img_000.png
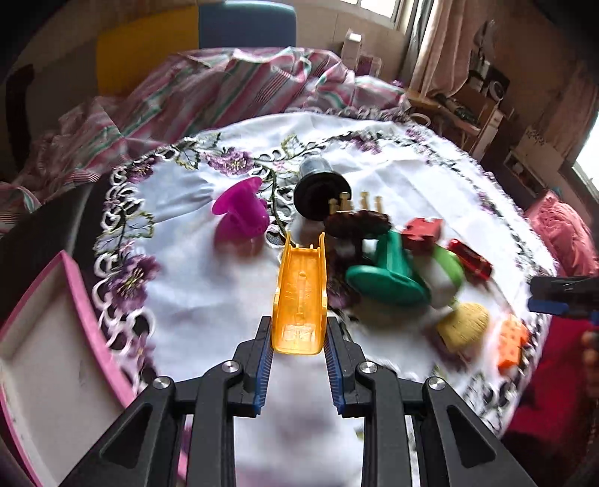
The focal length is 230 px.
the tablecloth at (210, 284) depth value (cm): 18.0
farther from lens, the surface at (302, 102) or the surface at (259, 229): surface at (302, 102)
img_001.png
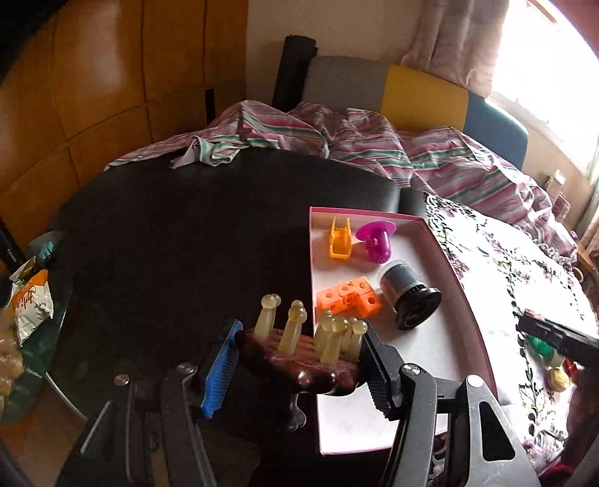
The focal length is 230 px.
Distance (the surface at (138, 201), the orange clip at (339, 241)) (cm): 41.8
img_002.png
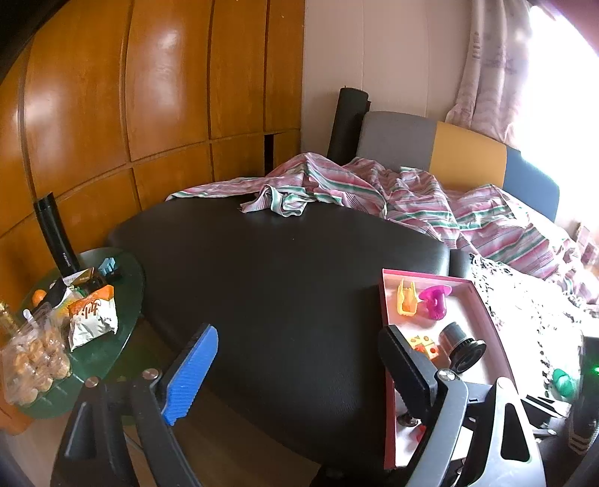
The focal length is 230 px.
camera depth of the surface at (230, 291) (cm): 36.5
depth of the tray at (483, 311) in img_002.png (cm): 28.5
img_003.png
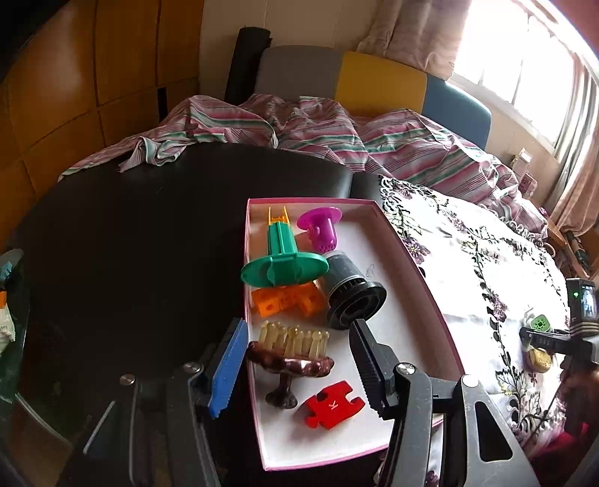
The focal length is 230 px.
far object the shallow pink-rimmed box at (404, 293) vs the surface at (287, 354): shallow pink-rimmed box at (404, 293)
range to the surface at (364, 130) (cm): 66.7
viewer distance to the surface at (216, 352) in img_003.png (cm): 8.7
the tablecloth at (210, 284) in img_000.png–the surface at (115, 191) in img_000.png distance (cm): 21.0
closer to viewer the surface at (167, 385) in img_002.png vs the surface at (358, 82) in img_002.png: surface at (167, 385) in img_002.png
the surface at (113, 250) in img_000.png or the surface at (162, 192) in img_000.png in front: surface at (113, 250) in img_000.png
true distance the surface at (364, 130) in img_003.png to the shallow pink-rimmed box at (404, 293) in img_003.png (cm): 64.9
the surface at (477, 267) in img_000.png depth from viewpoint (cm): 21.0
